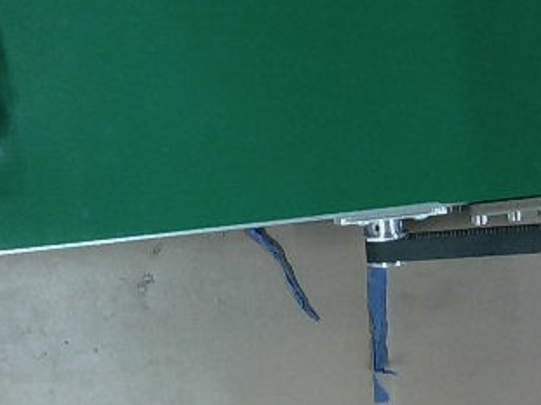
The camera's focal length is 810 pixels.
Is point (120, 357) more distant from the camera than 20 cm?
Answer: Yes
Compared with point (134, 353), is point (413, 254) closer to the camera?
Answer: Yes
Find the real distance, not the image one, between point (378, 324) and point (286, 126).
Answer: 13.0 cm
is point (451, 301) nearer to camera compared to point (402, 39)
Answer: No
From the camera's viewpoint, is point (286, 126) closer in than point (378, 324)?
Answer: Yes
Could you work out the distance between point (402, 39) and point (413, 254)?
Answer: 9.4 cm
